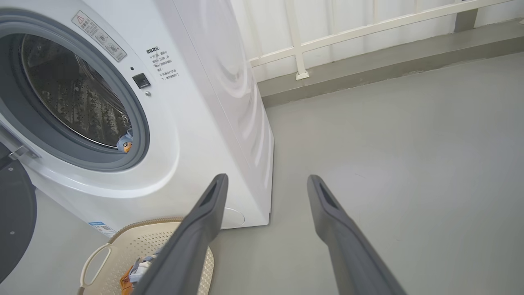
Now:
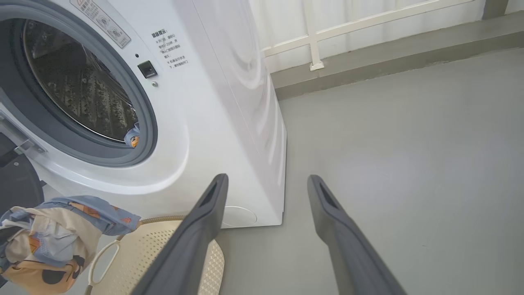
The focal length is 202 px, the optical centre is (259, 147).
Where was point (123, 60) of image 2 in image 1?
[119, 72]
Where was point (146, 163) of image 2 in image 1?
[137, 167]
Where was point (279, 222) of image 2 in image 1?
[266, 222]
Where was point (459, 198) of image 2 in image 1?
[429, 196]
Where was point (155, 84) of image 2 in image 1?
[148, 94]
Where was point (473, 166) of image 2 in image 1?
[443, 167]
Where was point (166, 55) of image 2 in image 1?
[159, 69]
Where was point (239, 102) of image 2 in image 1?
[225, 110]
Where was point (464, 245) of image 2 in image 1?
[433, 238]
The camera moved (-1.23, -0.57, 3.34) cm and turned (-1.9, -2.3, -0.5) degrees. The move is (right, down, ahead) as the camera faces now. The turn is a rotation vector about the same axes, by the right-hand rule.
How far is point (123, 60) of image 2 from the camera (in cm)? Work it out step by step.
Same point in image 1: (119, 72)
Lens distortion: small
Without the rotation = (119, 72) rotated by (1.9, 2.3, 0.5) degrees = (130, 65)
Shift in x = 130 − 123 = 7 px, too small to triangulate
Depth by eye ≈ 28.3 cm
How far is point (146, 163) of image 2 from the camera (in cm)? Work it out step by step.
Same point in image 1: (137, 167)
Lens distortion: small
Without the rotation = (137, 167) rotated by (1.9, 2.3, 0.5) degrees = (148, 159)
Shift in y = 159 − 163 = -4 px, too small to triangulate
Depth by eye ≈ 43.1 cm
